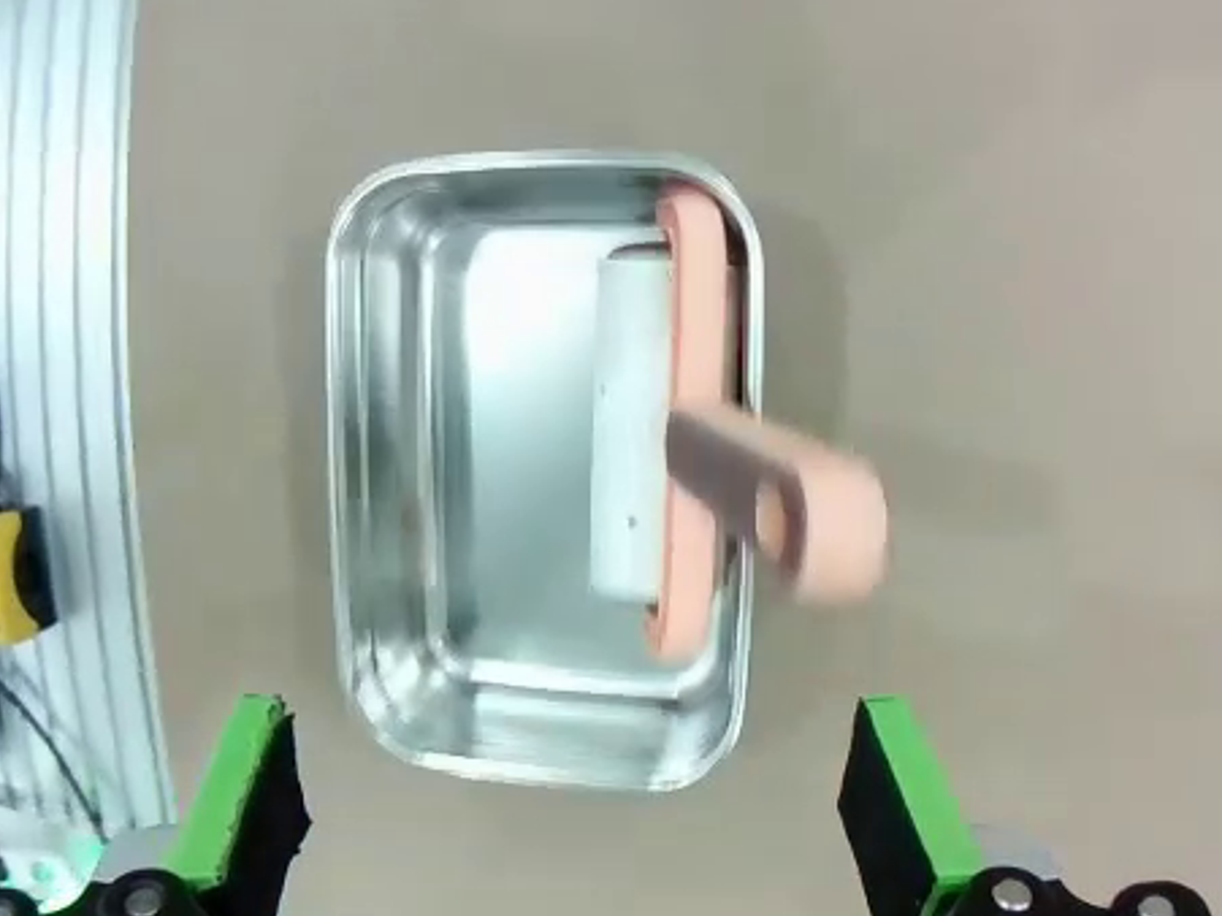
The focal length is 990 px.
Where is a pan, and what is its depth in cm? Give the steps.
Pixel: (377, 486)
Endpoints: (544, 153), (544, 784)
Span in the image = 784 - 153 = 631 px
Real span ≈ 18.8 cm
Distance from the camera = focal length * real span / span in the image = 990 * 18.8 / 631 = 29.5 cm
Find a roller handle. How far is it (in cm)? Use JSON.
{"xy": [787, 510], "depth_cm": 16.9}
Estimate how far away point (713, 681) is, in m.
0.311
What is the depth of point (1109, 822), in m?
0.321
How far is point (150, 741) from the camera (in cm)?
56.9
